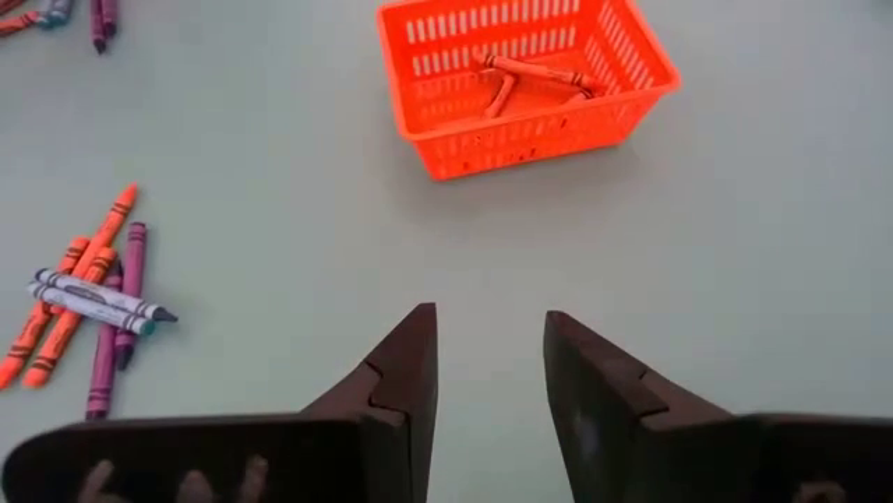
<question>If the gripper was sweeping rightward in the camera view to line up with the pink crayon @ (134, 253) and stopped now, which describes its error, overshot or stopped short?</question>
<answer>overshot</answer>
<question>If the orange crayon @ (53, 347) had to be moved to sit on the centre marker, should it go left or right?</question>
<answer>right</answer>
